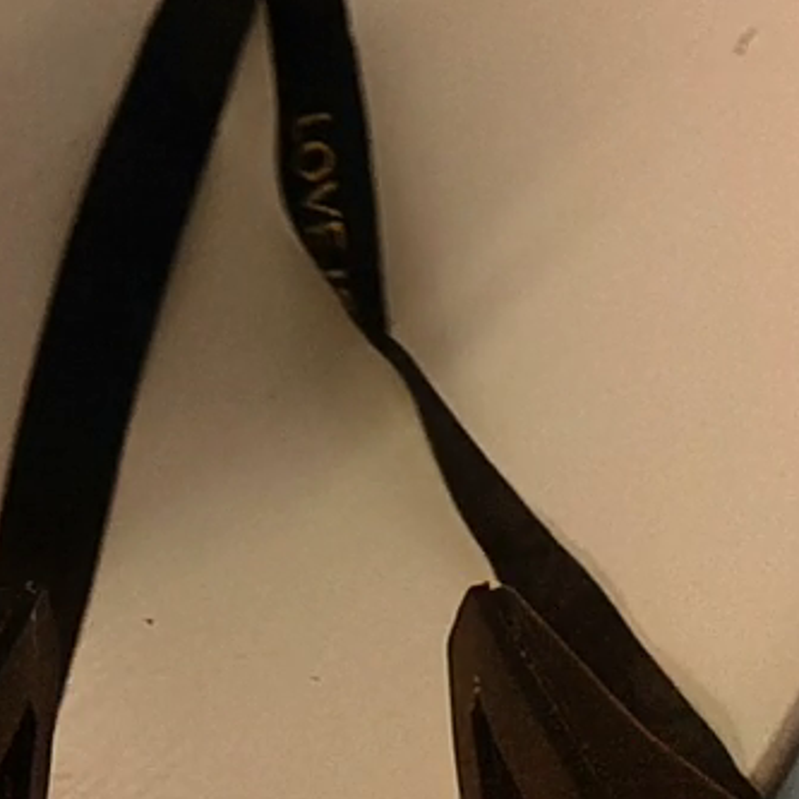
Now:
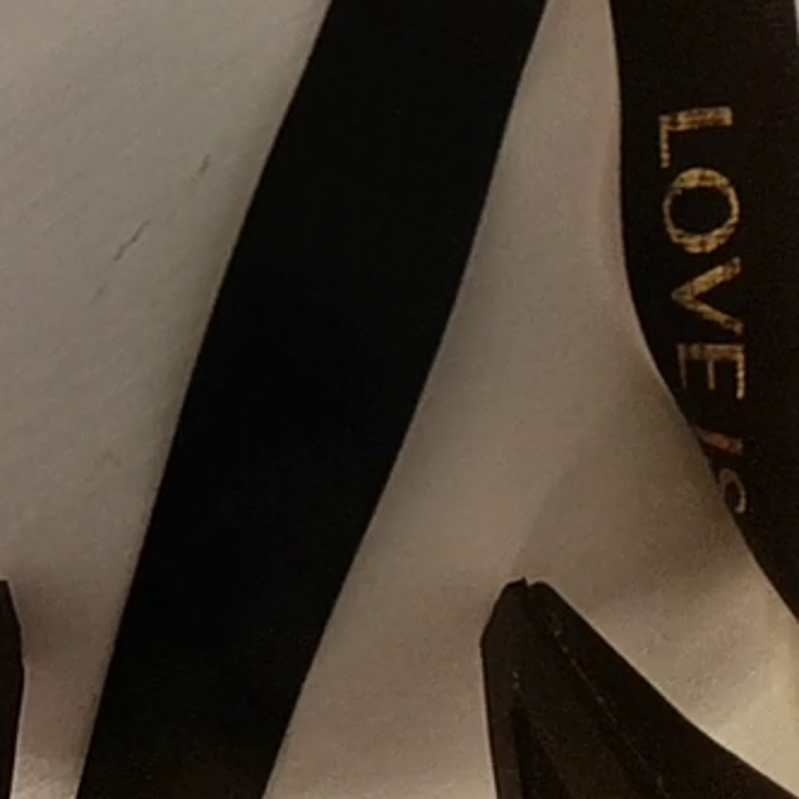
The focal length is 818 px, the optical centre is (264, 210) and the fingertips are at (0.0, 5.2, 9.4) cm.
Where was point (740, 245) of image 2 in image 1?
[331, 169]
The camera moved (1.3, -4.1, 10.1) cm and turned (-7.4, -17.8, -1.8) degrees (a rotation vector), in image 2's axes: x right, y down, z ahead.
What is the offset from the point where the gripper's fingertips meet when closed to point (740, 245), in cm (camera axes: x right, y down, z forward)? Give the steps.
Same point in image 1: (331, 169)
Lens distortion: significant, but it mostly cancels in the depth
With the camera's turn undone = (331, 169) rotated by (7.4, 17.8, 1.8) degrees = (609, 60)
Parallax in y = 60 - 245 = -185 px
Pixels from centre = 60 - 210 = -150 px
Depth = (focal length * move down - pixels from centre * move ahead) / parallax = (818 * (-4.1) - (-150) * 10.1) / (-185) = (-3353.8 - (-1515)) / (-185) = -1838.8 / (-185) = 9.9 cm
Right of the camera ~ 6.5 cm
Down from the camera ~ 0.5 cm
Offset = (right, down, depth) - fingertips = (6.5, 0.5, 9.9) - (0.0, 5.2, 9.4) = (6.5, -4.7, 0.5) cm
Is that point where the fingertips would close? no
